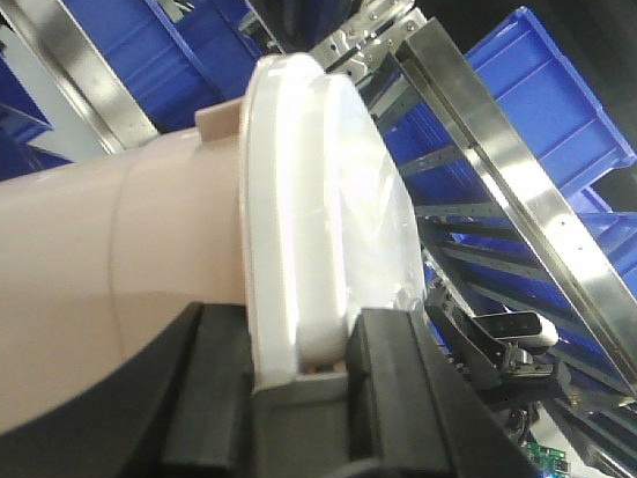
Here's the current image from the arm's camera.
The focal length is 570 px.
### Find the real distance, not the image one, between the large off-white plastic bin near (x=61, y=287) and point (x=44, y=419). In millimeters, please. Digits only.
79

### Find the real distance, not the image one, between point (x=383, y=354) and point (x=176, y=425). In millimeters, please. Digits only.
34

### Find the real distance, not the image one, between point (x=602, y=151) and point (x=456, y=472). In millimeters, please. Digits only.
1184

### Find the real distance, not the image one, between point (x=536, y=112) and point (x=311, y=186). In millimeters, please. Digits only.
1085

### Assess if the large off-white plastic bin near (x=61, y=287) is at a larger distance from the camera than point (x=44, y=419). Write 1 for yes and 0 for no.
1

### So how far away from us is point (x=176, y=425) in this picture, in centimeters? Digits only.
7.8

